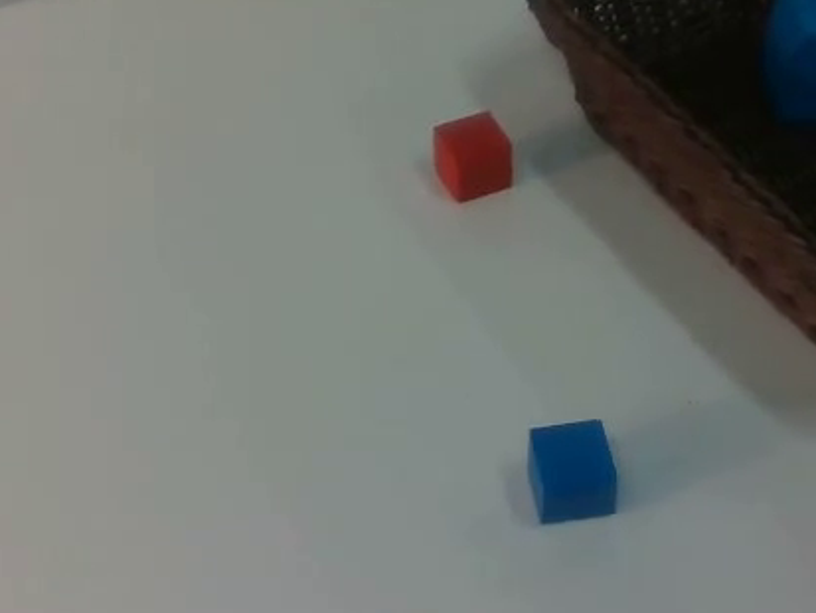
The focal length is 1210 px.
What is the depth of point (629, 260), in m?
0.56
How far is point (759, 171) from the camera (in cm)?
57.7
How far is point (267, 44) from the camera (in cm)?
67.1
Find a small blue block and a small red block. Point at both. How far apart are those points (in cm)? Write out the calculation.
Small blue block: at (570, 455), depth ≈ 45.1 cm
Small red block: at (473, 147), depth ≈ 56.8 cm
Offset in the image plane ≈ 14.2 cm
Depth offset = 56.8 − 45.1 = 11.7 cm
Total distance = √(offset in the image plane² + depth offset²) = √(14.2² + 11.7²) = 18.4 cm
